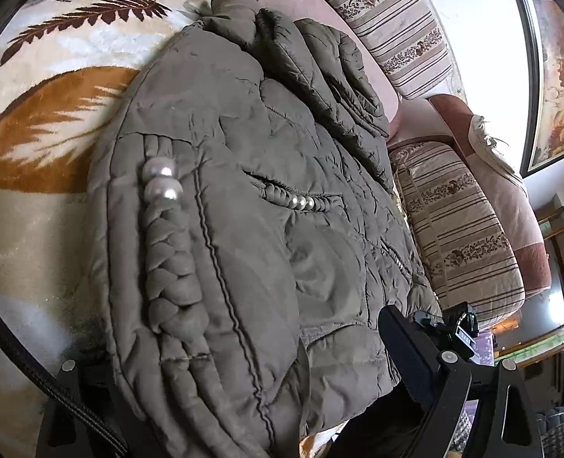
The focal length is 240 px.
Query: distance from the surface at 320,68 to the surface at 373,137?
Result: Approx. 0.171 meters
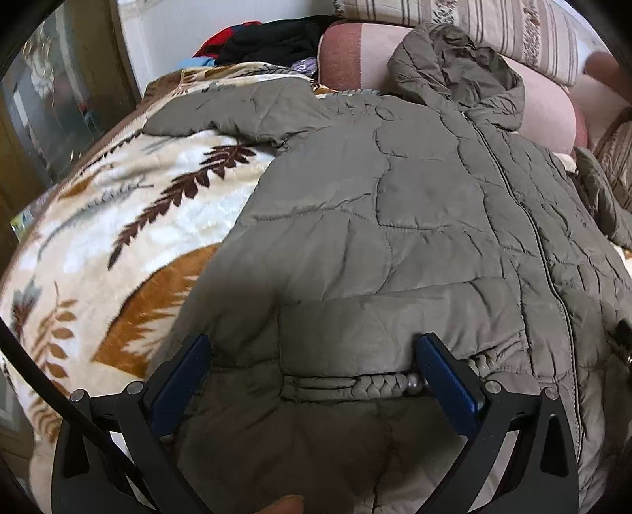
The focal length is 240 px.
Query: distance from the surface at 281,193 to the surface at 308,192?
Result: Approx. 0.019 meters
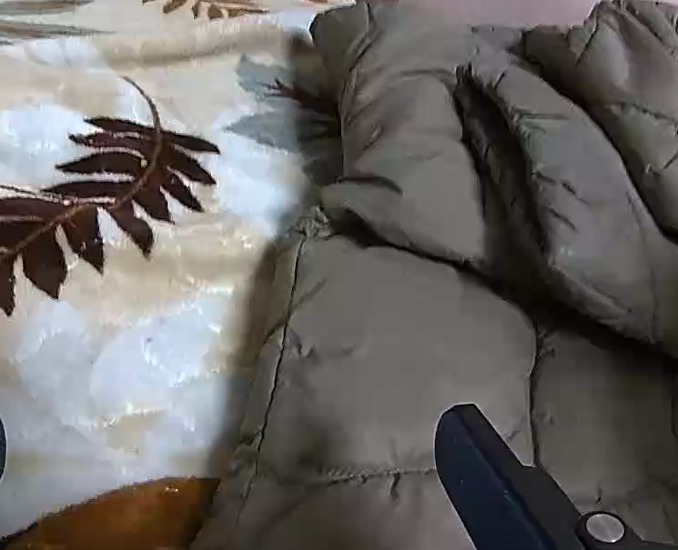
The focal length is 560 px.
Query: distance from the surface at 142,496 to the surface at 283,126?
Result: Approx. 0.203 meters
